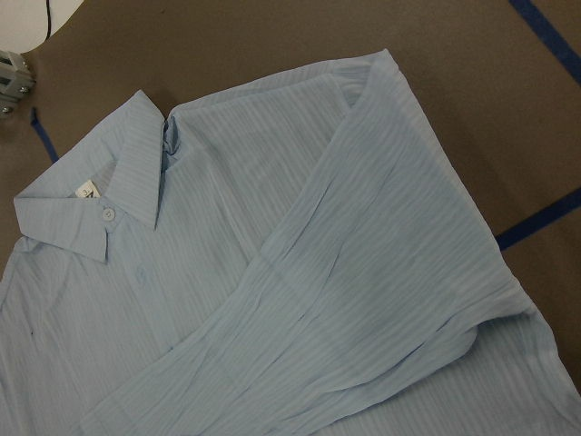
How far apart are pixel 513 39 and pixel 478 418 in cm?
25.0

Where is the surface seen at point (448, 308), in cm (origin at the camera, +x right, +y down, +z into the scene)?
(10.1, 5.9, 27.1)

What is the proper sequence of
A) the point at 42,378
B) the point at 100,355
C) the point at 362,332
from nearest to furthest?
the point at 362,332
the point at 100,355
the point at 42,378

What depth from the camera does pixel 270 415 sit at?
1.099ft

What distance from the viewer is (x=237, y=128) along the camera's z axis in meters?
0.351

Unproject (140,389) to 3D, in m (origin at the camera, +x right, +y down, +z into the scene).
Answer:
(-0.140, 0.160, 0.389)

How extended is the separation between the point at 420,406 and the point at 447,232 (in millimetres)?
124

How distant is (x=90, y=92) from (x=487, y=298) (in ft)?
1.298

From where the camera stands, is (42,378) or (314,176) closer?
(314,176)

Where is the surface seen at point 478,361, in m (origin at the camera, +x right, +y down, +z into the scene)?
(0.124, 0.095, 0.277)

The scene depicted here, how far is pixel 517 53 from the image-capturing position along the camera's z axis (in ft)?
0.892

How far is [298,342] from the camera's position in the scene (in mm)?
327

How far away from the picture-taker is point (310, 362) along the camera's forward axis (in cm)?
32.2

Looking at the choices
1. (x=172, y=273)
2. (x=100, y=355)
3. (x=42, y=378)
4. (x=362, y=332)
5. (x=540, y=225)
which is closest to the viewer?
(x=540, y=225)

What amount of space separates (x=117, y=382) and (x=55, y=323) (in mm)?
95

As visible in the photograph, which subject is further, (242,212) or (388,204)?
(242,212)

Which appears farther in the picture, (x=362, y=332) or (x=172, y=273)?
(x=172, y=273)

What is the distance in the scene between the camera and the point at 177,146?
1.227ft

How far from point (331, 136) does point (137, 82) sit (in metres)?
0.201

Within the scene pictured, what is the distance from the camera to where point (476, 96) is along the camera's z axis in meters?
0.281

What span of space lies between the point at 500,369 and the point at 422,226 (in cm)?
10.4

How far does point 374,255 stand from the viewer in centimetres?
30.3

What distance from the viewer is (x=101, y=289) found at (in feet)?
1.343
